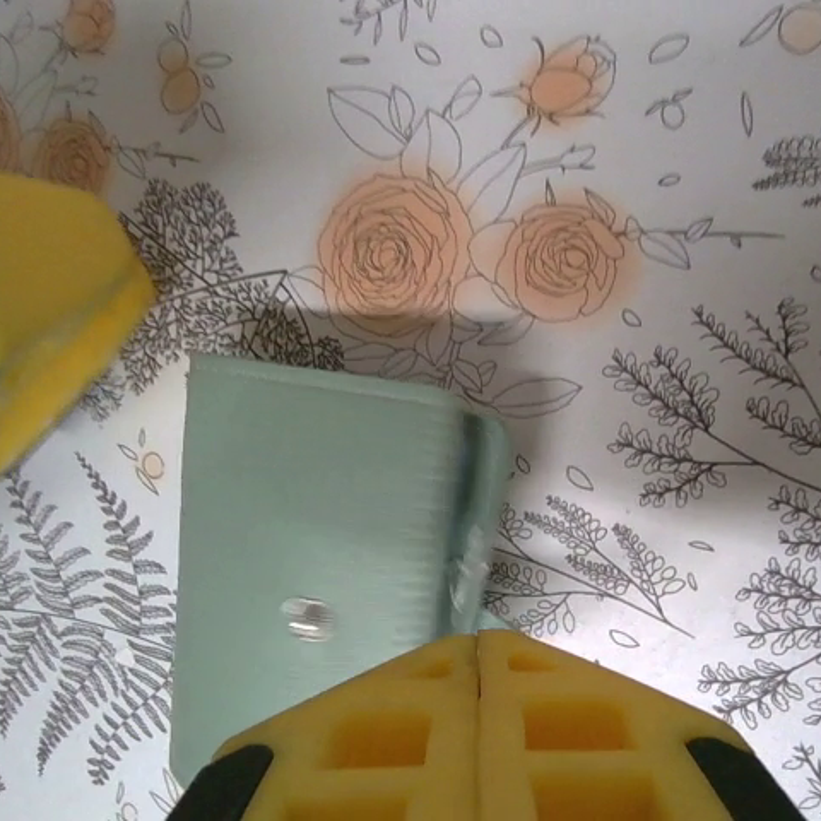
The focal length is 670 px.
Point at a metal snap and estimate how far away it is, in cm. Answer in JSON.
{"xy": [308, 616], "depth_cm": 13.9}
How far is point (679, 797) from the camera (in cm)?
5.5
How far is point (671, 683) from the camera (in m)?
0.145
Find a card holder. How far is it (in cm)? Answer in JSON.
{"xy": [329, 532], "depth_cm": 13.5}
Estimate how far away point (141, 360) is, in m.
0.186
